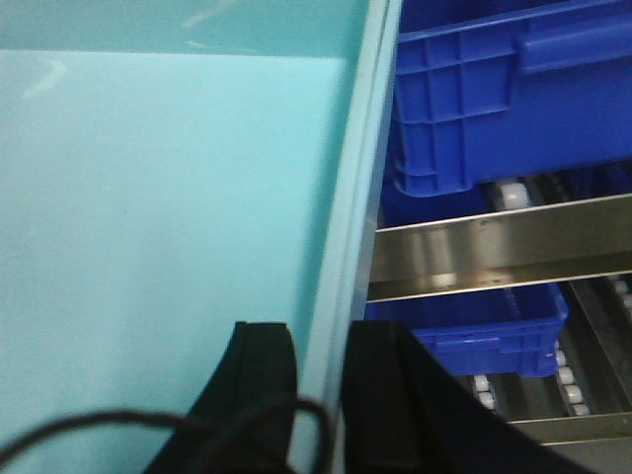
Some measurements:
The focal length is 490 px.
How far apart are point column 43, row 161 and the steel rail at column 504, row 252 in real space, point to point?
Answer:
39.6cm
i need the depth for the steel rail at column 504, row 252
Answer:
47.2cm
Is point column 124, row 69 nearer than 60cm to the camera or not? (Y/N)
Answer:
Y
depth from camera for point column 302, row 184
Answer:
22.4cm
Is point column 61, row 55 farther from the camera than point column 506, row 272, or is it the other way around?
Answer:
point column 506, row 272
quick check: point column 55, row 362 or point column 171, row 17 closer to cam?
Answer:
point column 55, row 362
